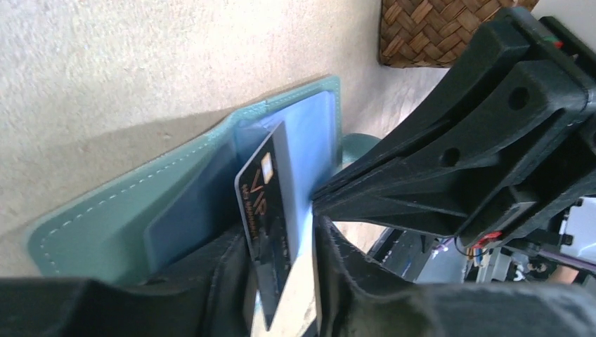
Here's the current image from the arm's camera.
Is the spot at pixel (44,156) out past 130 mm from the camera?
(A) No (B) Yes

A

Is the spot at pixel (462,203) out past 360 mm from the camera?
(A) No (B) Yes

A

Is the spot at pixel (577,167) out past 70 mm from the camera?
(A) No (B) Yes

B

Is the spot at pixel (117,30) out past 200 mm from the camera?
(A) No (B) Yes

A

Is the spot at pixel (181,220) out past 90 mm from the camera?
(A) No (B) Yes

B

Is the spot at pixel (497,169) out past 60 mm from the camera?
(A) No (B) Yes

B

